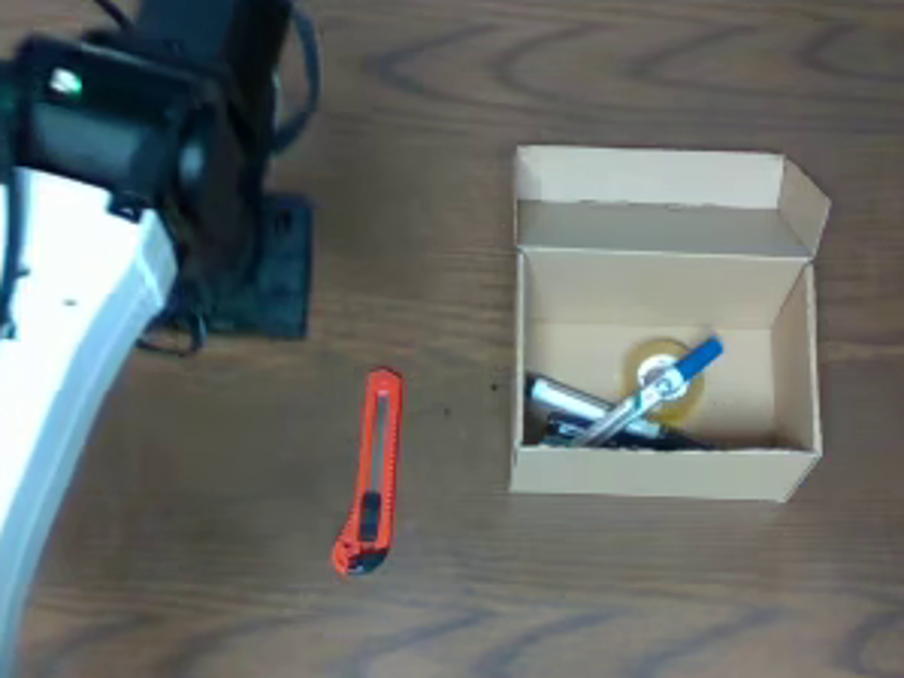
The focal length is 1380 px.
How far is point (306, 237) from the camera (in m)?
0.665
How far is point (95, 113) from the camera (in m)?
0.481
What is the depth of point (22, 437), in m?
0.444
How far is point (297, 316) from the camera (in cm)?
66.0
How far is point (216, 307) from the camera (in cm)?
65.6
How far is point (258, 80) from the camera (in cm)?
57.8
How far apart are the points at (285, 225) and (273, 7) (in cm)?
11.6
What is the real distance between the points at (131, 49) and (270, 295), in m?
0.146
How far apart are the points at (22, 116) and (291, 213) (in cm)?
19.9
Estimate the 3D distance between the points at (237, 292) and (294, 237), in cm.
4.0
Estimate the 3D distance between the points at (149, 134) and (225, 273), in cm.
14.3
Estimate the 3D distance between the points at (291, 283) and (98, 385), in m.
0.187
